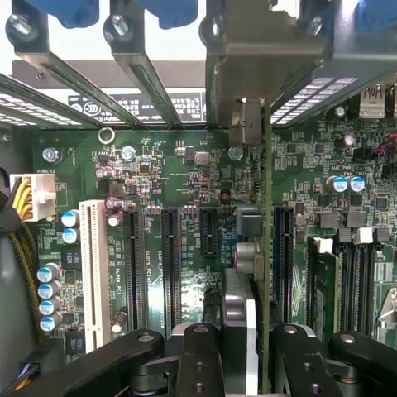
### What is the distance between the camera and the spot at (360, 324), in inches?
The camera is 7.1 in from the spot at (360, 324).

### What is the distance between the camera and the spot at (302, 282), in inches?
The camera is 7.2 in from the spot at (302, 282).

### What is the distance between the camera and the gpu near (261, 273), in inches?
The camera is 4.7 in from the gpu near (261, 273).

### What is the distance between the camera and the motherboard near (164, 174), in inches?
The camera is 7.1 in from the motherboard near (164, 174).

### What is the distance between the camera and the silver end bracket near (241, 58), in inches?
The camera is 2.9 in from the silver end bracket near (241, 58).

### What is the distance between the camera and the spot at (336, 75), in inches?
The camera is 3.2 in from the spot at (336, 75).

